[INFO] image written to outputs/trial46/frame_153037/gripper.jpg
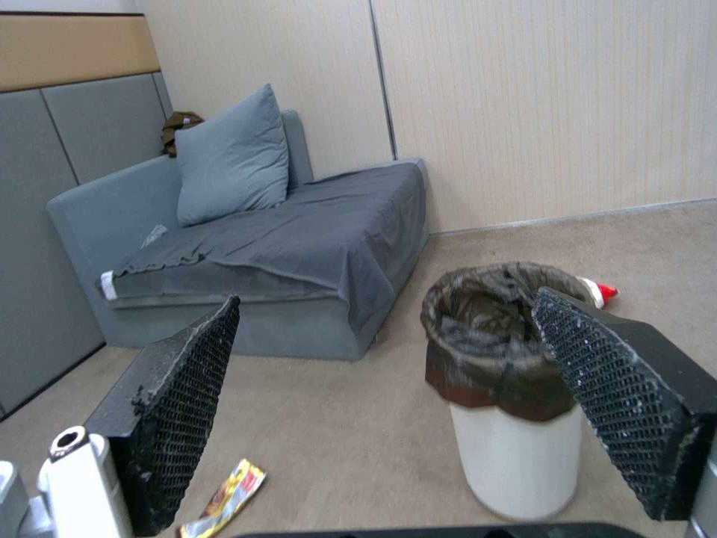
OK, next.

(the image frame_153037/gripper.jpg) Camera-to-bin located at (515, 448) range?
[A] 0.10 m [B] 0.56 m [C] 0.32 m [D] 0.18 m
B
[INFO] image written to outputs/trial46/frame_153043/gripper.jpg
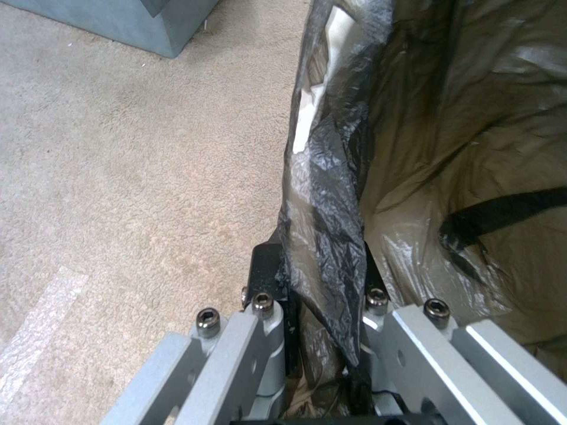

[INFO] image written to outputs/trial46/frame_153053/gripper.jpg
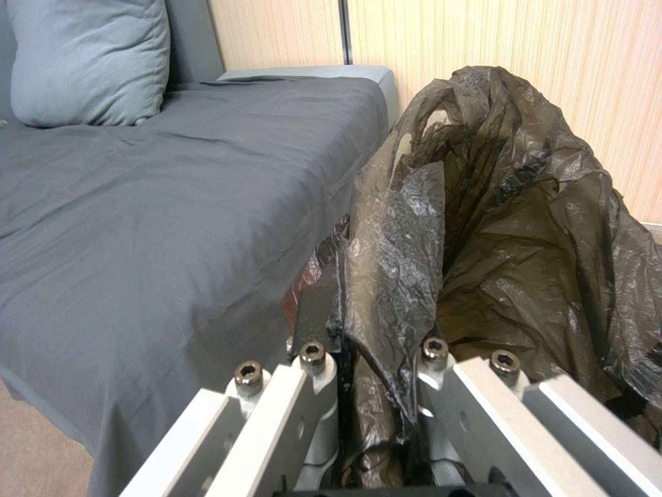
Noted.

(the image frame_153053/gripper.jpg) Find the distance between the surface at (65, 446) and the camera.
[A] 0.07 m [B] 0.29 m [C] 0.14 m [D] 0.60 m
D
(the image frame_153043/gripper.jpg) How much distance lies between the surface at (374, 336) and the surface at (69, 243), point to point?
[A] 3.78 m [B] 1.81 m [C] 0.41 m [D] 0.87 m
C
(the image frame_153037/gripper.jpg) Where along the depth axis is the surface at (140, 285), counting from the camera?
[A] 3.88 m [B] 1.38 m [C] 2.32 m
B
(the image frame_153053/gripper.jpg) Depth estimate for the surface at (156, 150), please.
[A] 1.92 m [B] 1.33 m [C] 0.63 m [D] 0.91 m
C
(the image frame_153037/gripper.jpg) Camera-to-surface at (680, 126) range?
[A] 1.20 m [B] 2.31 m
A
